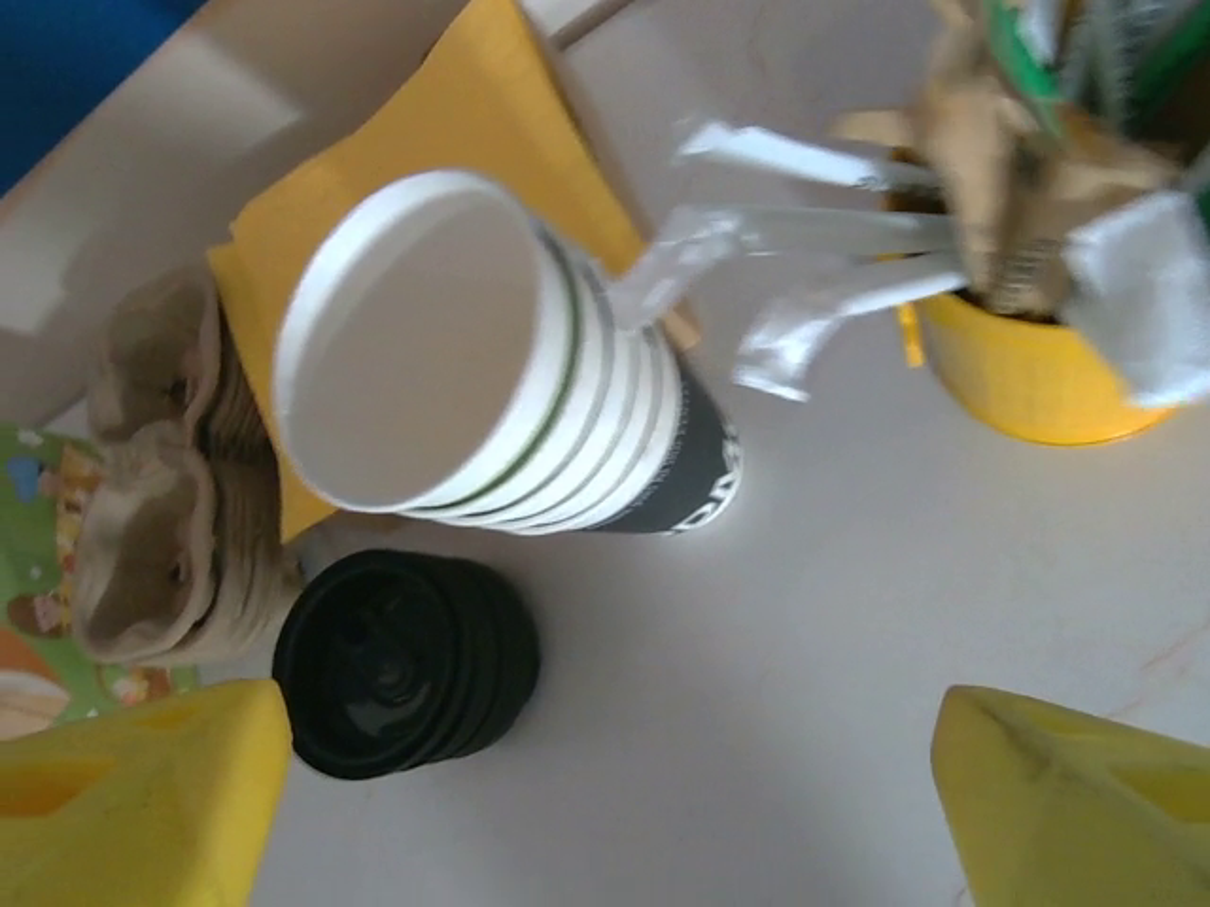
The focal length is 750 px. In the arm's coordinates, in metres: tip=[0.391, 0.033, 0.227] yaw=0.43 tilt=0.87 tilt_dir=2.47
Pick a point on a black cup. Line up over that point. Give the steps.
Black cup: pixel (405, 660)
Where the gripper would land: (882, 684)
Error right in the image ≈ -0.179 m
Error up in the image ≈ 0.008 m
Image right, in the arm's axes = (cos(yaw), sin(yaw)) = (cos(0.43), sin(0.43)) = (0.909, 0.417)
Image up, in the arm's axes = (-sin(yaw), cos(yaw)) = (-0.417, 0.909)
Move = error right · image right + error up · image up = -0.179 · (0.909, 0.417) + 0.008 · (-0.417, 0.909) = (-0.166, -0.067) m
Goal = tip + move = (0.391, 0.033) + (-0.166, -0.067) = (0.225, -0.034) m
Distance to move = √((-0.166)² + (-0.067)²) = 0.179 m
Lined up to begin with (within 0.02 m)? 0.179 ≥ 0.02, so no
